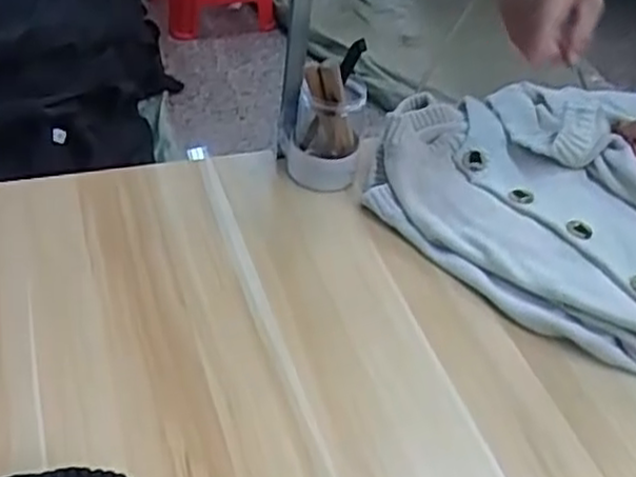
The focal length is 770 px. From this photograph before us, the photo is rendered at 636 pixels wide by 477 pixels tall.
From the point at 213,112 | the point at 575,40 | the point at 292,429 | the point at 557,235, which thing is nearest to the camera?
the point at 292,429

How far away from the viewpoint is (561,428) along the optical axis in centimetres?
69.3

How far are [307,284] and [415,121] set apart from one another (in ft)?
0.821

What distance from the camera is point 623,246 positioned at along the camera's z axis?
809 millimetres

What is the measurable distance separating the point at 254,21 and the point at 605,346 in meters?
2.239

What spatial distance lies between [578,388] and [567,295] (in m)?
0.094

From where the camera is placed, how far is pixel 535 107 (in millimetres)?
978

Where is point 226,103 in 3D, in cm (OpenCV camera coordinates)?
(-28.3, -41.9, 237.3)

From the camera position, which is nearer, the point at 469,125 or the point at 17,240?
the point at 17,240

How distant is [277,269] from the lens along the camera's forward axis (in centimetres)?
86.9

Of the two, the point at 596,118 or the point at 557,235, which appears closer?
the point at 557,235

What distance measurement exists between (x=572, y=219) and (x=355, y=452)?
0.379 m

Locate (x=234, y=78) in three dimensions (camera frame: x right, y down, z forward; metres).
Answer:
(-0.275, -0.526, 2.505)

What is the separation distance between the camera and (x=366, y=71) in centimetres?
238.4

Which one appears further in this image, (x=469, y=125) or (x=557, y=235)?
(x=469, y=125)

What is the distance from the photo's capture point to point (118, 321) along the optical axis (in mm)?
681

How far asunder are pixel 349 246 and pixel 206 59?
1.822 m

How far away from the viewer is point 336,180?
0.893m

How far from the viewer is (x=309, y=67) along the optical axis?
2.671 ft

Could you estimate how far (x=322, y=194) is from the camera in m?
0.893

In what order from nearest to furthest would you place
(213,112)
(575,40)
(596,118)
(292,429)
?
(292,429) → (575,40) → (596,118) → (213,112)

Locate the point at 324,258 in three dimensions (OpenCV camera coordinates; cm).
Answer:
(0.8, 2.2, 86.4)

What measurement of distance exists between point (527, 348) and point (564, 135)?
10.83 inches
